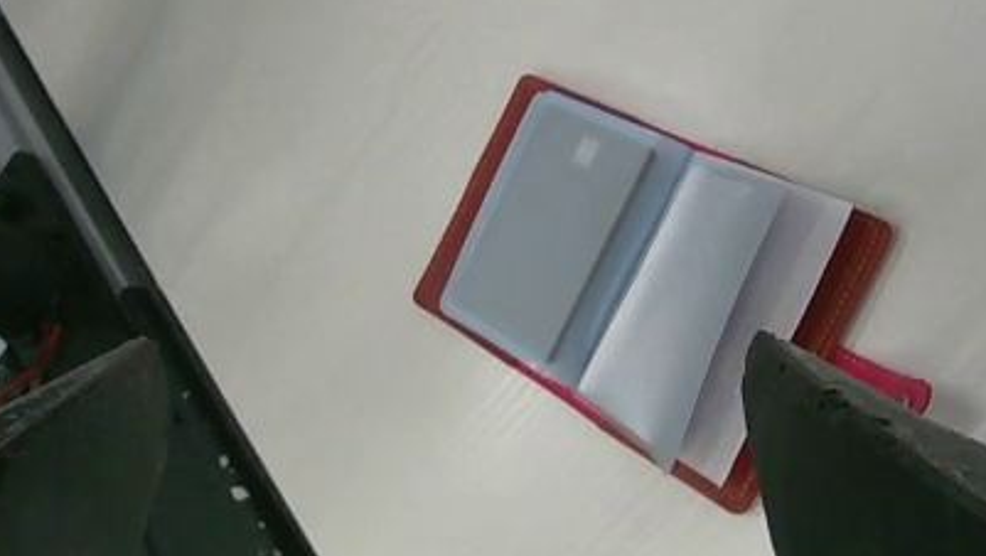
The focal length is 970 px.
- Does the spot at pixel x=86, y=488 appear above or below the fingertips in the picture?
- Below.
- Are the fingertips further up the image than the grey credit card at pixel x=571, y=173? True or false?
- False.
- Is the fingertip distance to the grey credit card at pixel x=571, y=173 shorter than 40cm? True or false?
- True.
